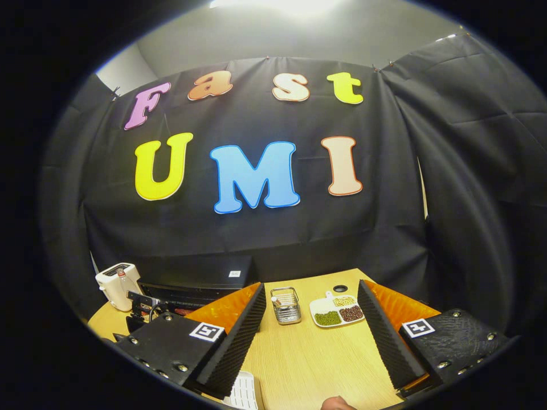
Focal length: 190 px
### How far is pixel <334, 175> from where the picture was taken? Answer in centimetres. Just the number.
68.6

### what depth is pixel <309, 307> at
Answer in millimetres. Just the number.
479

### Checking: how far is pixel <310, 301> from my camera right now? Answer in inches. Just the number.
20.2

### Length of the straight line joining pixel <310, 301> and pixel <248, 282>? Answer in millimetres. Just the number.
243

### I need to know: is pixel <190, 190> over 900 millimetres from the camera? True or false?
false

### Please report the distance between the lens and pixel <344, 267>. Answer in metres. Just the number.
0.686

